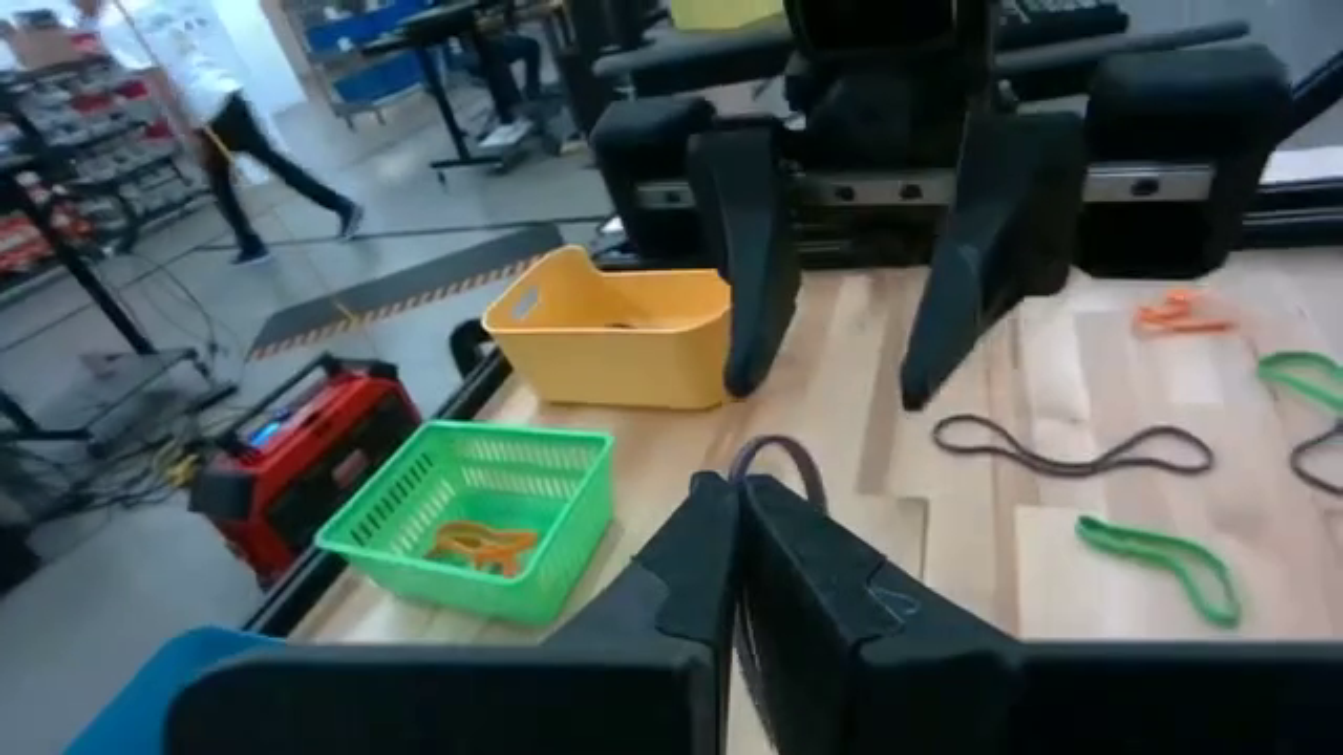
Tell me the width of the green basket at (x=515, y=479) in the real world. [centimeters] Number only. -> 16
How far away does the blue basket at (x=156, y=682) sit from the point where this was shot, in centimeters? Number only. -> 33
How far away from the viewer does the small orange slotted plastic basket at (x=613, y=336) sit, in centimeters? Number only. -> 46
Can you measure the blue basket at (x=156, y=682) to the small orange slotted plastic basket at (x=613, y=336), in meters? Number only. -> 0.31
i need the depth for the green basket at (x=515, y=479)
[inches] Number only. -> 18
